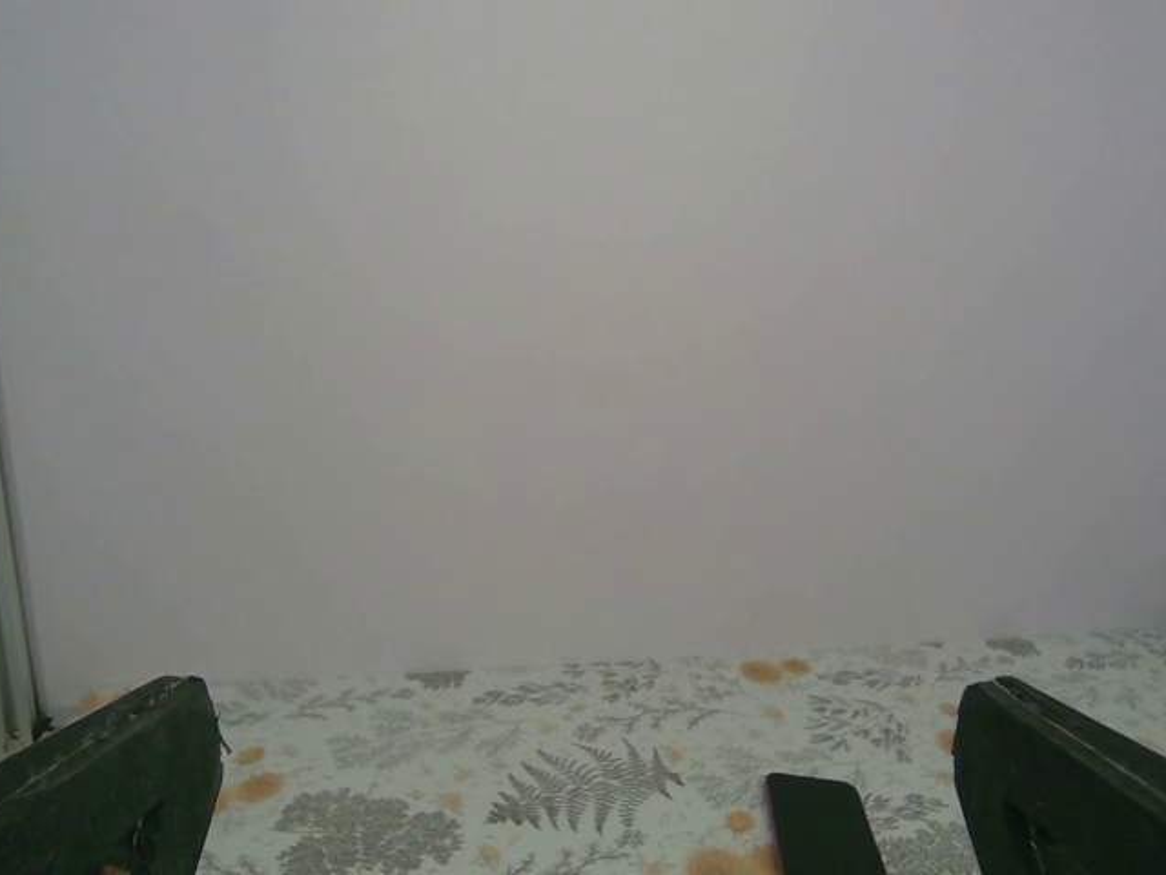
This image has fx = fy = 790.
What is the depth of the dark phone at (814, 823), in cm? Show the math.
Actual size: about 6.9 cm
Edge pixels: (773, 823), (868, 823)
Apparent size = 868 - 773 = 95 px
Depth = focal length * actual size / apparent size = 790 * 6.9 / 95 = 57.4 cm
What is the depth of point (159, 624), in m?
0.667
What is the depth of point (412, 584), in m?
0.703
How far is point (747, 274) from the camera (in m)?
0.674
